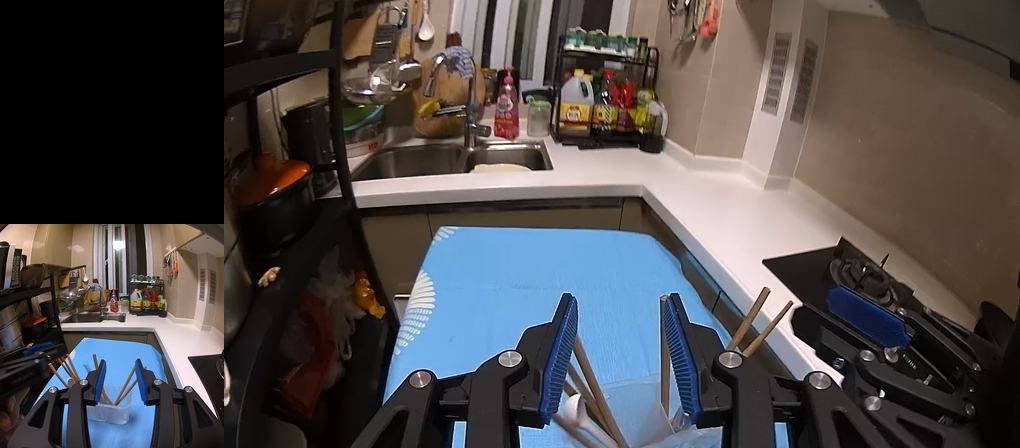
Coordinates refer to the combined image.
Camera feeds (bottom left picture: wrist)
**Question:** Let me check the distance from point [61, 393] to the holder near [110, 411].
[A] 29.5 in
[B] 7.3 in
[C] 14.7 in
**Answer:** B

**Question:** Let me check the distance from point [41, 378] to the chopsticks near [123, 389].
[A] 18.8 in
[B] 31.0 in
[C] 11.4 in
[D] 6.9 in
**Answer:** D

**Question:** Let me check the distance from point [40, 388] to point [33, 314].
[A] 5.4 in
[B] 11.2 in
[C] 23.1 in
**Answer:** C

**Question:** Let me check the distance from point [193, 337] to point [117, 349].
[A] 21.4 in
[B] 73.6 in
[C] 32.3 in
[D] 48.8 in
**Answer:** A

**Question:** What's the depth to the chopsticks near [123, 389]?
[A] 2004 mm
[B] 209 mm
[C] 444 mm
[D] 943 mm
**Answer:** B

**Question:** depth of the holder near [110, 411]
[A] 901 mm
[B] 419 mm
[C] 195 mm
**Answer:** C

